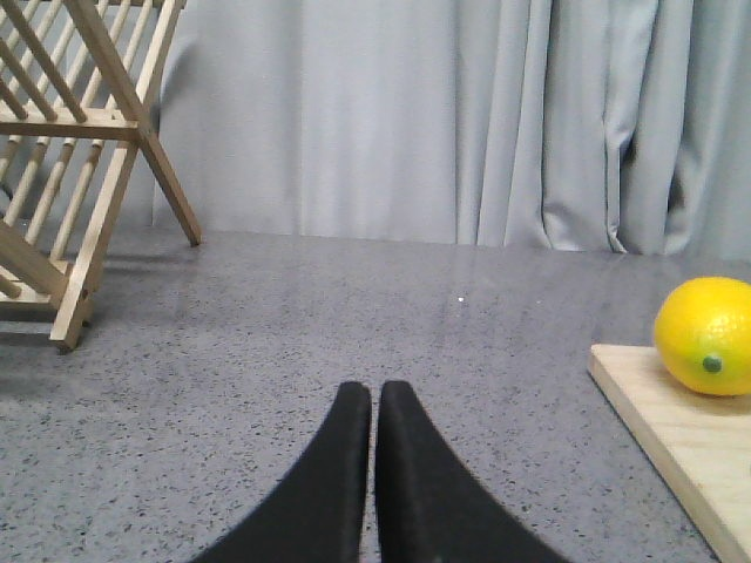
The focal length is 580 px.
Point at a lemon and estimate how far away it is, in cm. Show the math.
Location: (702, 323)
Edges: (702, 277), (702, 392)
Size in the image = 392 - 277 = 115 px
Real size ≈ 6.8 cm
Distance from the camera = focal length × real size / size in the image = 580 × 6.8 / 115 = 34.3 cm
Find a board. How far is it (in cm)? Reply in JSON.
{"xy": [695, 436], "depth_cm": 29.5}
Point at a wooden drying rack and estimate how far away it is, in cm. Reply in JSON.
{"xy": [55, 276], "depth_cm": 38.0}
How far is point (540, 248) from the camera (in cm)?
71.1
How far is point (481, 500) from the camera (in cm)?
7.0
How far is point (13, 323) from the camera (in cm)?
42.7
